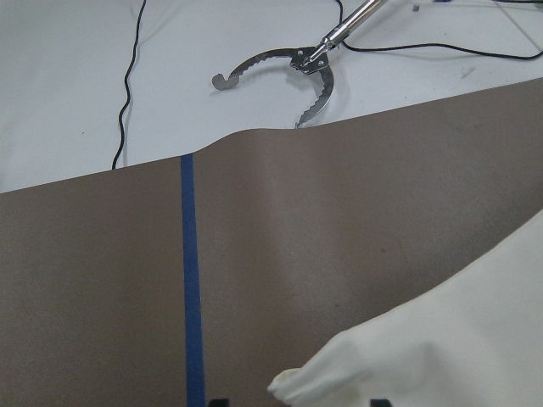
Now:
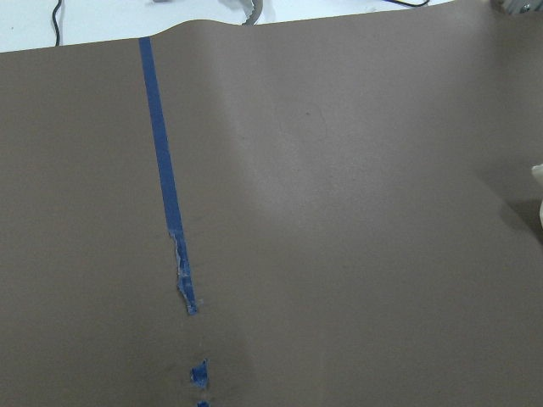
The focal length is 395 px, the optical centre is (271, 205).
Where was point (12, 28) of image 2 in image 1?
[83, 133]
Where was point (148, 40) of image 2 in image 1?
[191, 157]
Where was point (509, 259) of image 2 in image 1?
out of view
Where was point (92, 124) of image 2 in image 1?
[118, 270]
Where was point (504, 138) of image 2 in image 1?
out of view
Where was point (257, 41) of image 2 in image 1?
[314, 148]
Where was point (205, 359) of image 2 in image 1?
out of view
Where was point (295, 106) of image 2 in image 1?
[360, 237]
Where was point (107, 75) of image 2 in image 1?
[142, 206]
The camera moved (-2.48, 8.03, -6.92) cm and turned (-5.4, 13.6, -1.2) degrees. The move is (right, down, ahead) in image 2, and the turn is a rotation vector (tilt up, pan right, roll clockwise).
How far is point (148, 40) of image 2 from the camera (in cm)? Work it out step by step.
In image 1: (191, 157)
Lens distortion: small
With the camera's turn undone = (191, 157) rotated by (5.4, -13.6, 1.2) degrees = (86, 110)
Disparity in y = 110 - 40 = 70 px
Pixels from centre = 110 - 205 = -95 px
Depth = (focal length × move down - pixels from centre × move ahead) / disparity = (395 × 8.03 - (-95) × (-6.92)) / 70 = (3171.85 - 657.4) / 70 = 2514.45 / 70 = 35.9 cm
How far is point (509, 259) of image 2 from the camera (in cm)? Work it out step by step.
In image 1: out of view, so can't triangulate
Estimated depth ≈ 27.7 cm
